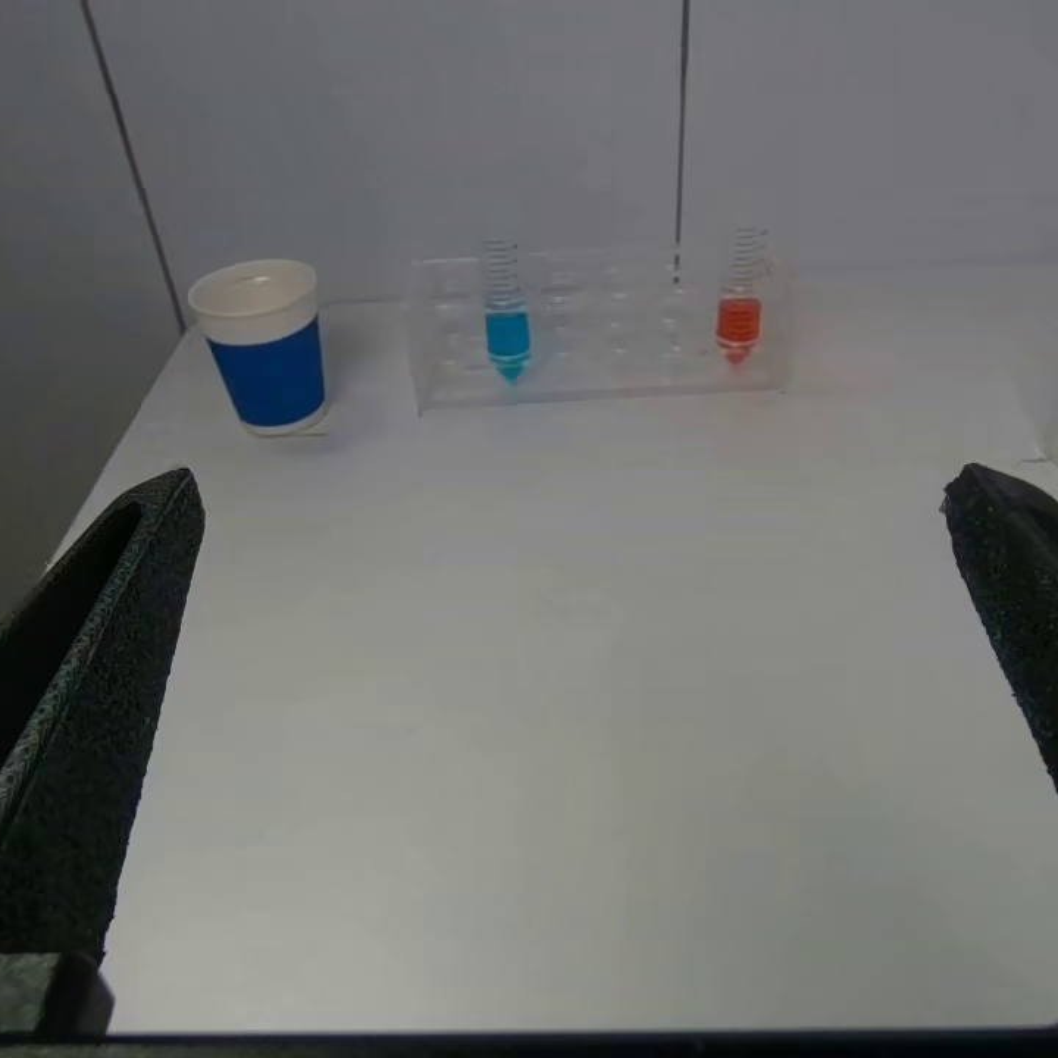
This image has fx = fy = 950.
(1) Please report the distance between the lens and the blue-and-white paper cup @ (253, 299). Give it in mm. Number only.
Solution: 595
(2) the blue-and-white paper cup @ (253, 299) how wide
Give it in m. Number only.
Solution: 0.063
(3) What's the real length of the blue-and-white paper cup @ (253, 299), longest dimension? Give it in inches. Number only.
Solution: 4.4
